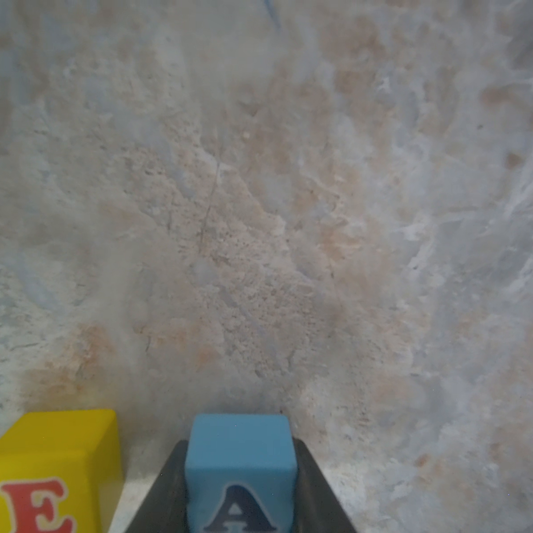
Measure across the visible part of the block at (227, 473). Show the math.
Actual size ~ 2.8 cm
Edge pixels: (184, 473), (297, 473)
Size in the image = 297 - 184 = 113 px
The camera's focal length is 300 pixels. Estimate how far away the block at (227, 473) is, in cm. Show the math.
Distance from the camera = focal length * actual size / size in the image = 300 * 2.8 / 113 = 7.4 cm
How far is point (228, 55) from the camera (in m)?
0.074
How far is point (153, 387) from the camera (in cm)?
9.1
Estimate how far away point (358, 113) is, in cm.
7.8
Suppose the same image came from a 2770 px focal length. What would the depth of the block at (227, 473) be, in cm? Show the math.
Distance from the camera = focal length * actual size / size in the image = 2770 * 2.8 / 113 = 68.6 cm
